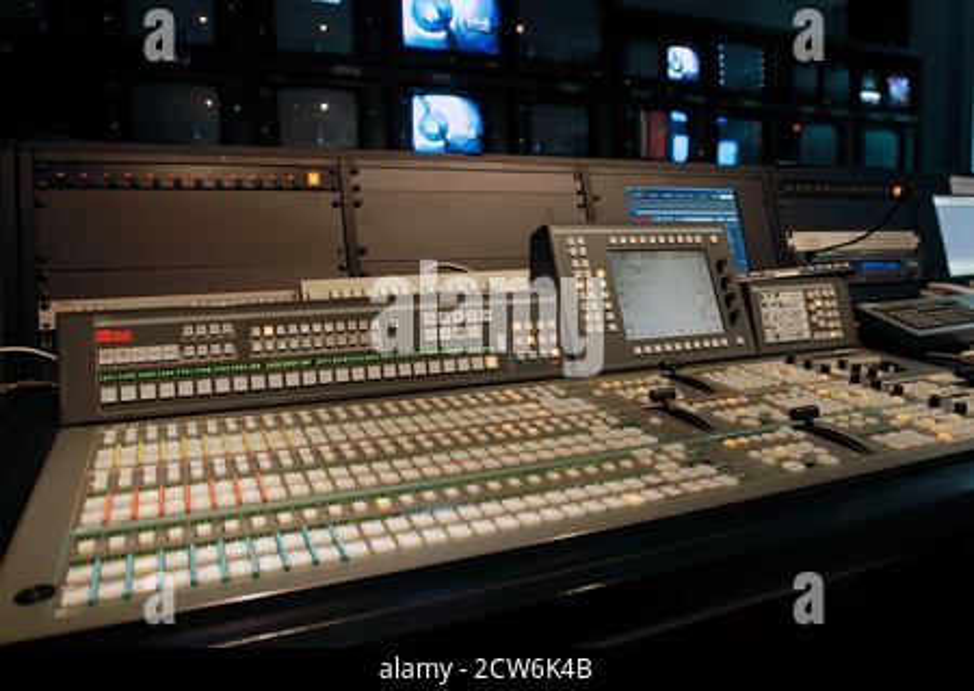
| d_depth(the blue screen monitor at pixel column 691, row 211, the row of illuminated button at pixel column 360, row 540) | 0.9 meters |
| the control panel with knob at pixel column 646, row 293 range from camera | 1.7 meters |
| viewer distance to the screen bezel at pixel column 665, row 252 | 1.7 meters |
| the wall-mounted television monitor at pixel column 176, row 113 distance from lens | 2.5 meters |
